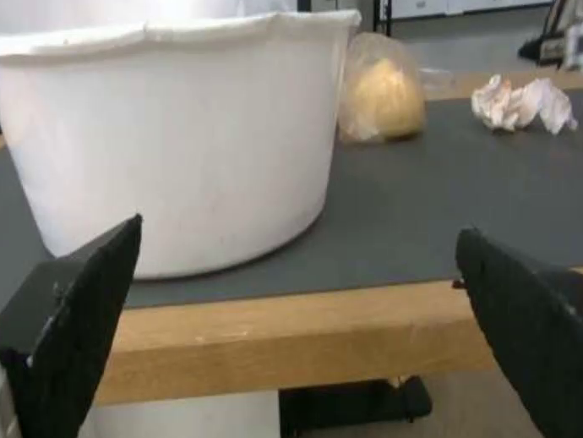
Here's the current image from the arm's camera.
[INFO] more remote of point (22, 20) and the bowl at pixel (173, 139): Point (22, 20).
[INFO] farther of point (64, 44) and point (575, 378): Point (64, 44).
[INFO] point (345, 92) depth estimate: 40.6 centimetres.
[INFO] estimated depth of point (471, 298): 12.1 centimetres.
[INFO] point (19, 317) depth value: 7.9 centimetres.
[INFO] distance point (575, 378) to the bowl at pixel (173, 139): 15.4 centimetres.
[INFO] distance from camera to point (338, 353): 18.7 centimetres.
